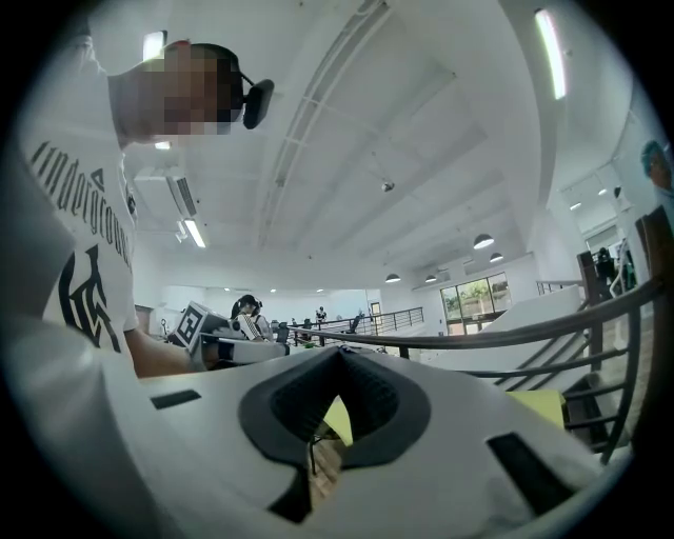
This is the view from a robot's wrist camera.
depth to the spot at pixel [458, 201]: 12.2 feet.
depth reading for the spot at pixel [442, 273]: 21.9 feet.
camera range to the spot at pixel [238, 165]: 7.5 feet.
